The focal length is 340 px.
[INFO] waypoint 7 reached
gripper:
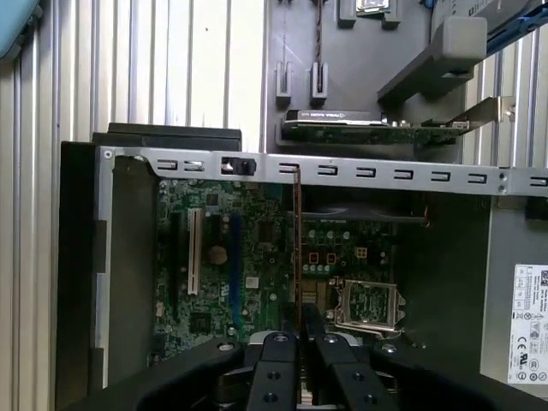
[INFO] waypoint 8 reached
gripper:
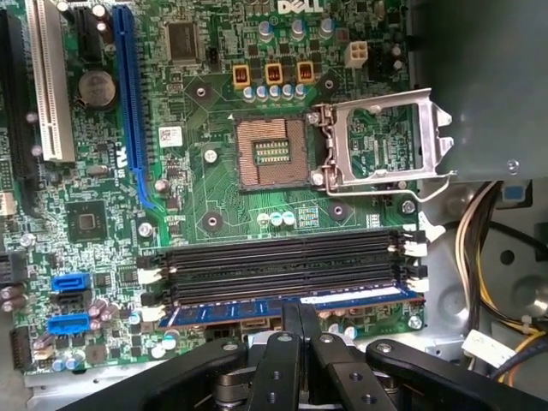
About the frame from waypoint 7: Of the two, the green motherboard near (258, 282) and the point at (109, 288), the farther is the green motherboard near (258, 282).
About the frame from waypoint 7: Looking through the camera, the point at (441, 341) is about 26.5 cm away.
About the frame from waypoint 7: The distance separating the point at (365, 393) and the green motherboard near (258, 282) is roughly 28.1 cm.
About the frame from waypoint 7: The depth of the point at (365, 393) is 7.9 cm.
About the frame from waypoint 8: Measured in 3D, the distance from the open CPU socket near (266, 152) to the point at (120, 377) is 16.3 cm.
